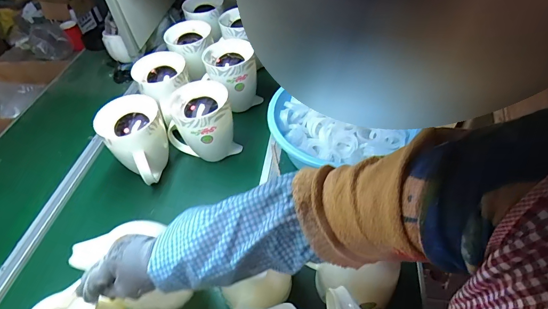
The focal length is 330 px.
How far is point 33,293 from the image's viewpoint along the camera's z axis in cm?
71.2

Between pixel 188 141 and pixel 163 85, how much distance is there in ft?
0.642

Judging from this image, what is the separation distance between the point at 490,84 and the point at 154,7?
1323 millimetres

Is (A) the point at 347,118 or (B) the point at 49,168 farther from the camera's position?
(A) the point at 347,118

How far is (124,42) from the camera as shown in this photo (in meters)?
1.228

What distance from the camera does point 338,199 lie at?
0.339 m

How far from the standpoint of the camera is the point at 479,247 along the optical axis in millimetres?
259

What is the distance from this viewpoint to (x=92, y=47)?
4.912 ft

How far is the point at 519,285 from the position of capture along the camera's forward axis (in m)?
0.233

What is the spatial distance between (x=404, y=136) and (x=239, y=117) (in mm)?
505

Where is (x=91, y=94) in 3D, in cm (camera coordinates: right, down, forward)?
(-67.9, -22.5, 123.4)

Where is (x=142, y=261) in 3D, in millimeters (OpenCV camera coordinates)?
(-172, 139, 433)

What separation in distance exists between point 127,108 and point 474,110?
1.383m

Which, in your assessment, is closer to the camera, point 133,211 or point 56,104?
point 133,211

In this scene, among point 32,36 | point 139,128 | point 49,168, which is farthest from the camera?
point 32,36

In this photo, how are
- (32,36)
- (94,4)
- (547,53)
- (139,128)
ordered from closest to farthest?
(139,128) < (547,53) < (32,36) < (94,4)

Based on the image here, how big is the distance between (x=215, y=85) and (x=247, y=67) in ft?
0.444

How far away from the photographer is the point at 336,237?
13.71 inches

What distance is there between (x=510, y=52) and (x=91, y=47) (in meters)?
1.667

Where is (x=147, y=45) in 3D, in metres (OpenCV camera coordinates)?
(-0.508, -0.440, 1.336)

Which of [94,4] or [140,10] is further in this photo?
[94,4]

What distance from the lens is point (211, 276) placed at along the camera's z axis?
0.390m

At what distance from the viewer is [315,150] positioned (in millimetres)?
854
